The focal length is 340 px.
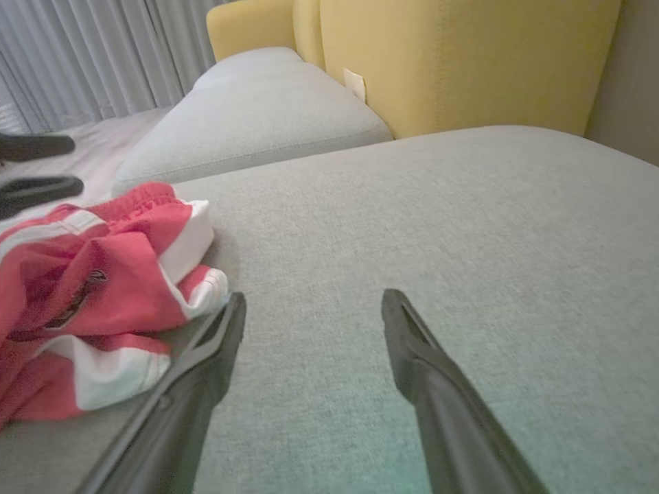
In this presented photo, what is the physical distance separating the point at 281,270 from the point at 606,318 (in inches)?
7.17

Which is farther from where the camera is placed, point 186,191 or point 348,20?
point 348,20

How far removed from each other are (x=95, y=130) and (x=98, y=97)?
605mm

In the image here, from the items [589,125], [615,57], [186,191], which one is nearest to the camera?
[186,191]

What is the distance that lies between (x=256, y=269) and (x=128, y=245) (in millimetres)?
85

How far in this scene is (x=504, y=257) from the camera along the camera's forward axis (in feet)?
0.715

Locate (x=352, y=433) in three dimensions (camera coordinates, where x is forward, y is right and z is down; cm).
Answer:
(14.1, 1.0, 8.1)

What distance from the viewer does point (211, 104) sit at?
0.871 meters

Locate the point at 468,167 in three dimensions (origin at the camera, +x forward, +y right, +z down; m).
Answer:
(0.337, 0.132, -0.076)

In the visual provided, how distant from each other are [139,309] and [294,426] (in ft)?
0.303

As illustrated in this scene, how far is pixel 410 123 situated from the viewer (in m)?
0.640

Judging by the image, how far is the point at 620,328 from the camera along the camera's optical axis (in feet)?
0.555

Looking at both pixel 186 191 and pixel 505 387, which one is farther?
pixel 186 191

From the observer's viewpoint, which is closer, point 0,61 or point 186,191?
point 186,191

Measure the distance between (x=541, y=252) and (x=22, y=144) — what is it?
300mm

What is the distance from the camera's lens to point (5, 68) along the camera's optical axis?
3011mm

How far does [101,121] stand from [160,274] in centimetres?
400.5

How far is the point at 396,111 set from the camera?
68.1 centimetres

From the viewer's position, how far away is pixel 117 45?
3112mm

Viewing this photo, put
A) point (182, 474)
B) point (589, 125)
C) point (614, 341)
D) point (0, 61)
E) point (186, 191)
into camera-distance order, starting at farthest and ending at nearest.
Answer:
point (0, 61) → point (589, 125) → point (186, 191) → point (614, 341) → point (182, 474)

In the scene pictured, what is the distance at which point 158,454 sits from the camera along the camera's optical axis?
5.4cm

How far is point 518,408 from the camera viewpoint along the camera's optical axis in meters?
0.143

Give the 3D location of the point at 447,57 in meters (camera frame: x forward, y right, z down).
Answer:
(0.531, 0.175, -0.281)
